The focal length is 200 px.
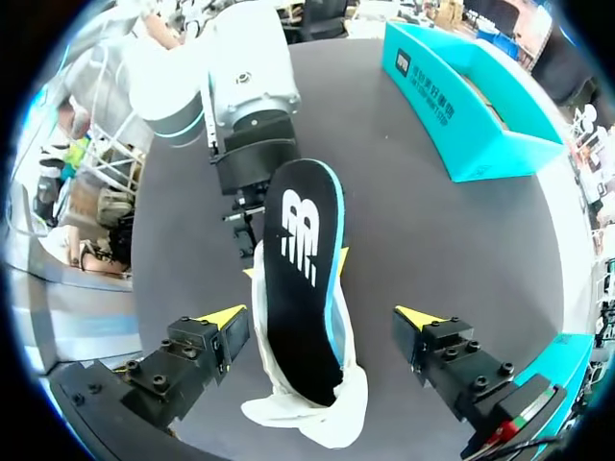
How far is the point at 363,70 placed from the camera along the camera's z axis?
357mm

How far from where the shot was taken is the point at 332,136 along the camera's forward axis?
31.0cm

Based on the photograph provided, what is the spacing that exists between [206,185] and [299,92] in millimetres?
268

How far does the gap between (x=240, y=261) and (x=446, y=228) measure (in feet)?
1.002

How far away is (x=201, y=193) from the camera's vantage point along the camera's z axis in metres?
0.306

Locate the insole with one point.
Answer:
(303,279)

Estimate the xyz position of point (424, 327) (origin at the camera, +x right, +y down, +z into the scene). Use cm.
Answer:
(4.7, 4.2, 7.7)

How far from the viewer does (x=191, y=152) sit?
33.6 cm

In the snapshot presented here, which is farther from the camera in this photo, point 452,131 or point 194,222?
point 194,222

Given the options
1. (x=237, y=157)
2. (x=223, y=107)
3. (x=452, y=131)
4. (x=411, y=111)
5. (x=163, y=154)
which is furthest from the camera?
(x=163, y=154)

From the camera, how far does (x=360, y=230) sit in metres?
0.270

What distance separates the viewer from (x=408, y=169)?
0.286 m

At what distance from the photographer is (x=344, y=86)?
13.48 inches

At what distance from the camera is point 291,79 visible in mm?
164

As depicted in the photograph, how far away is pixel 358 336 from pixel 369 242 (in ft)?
0.415

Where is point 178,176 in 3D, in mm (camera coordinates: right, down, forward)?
(-290, -122, 324)

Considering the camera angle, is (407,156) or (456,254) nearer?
(456,254)

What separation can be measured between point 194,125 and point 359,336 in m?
0.373
